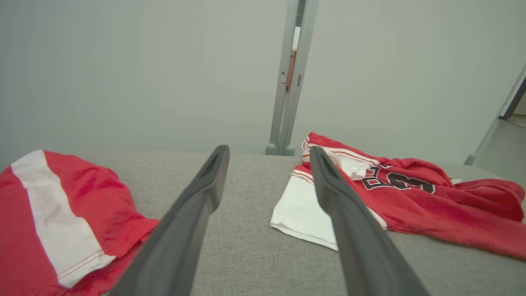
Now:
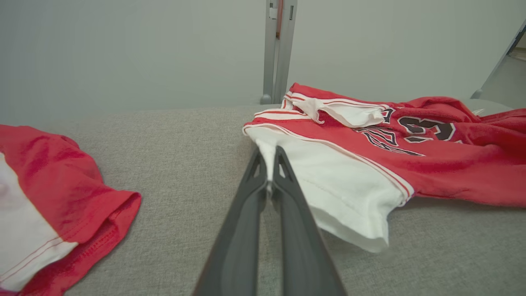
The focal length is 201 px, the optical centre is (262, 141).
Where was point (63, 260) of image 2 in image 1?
[102, 269]
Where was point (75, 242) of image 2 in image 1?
[114, 256]
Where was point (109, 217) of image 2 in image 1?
[141, 239]
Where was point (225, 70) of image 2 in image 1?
[239, 120]
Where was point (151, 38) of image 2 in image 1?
[180, 90]
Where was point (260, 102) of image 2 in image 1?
[266, 150]
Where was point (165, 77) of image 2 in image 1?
[186, 122]
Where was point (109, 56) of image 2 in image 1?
[142, 100]
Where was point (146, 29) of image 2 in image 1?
[177, 82]
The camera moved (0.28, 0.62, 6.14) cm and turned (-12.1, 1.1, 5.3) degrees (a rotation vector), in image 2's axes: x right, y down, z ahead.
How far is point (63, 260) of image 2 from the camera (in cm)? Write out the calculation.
Same point in image 1: (102, 269)
Lens distortion: too large to triangulate
Depth by eye: about 13.9 cm
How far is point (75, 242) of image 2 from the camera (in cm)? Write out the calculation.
Same point in image 1: (114, 256)
Lens distortion: too large to triangulate
Depth by eye: about 14.3 cm
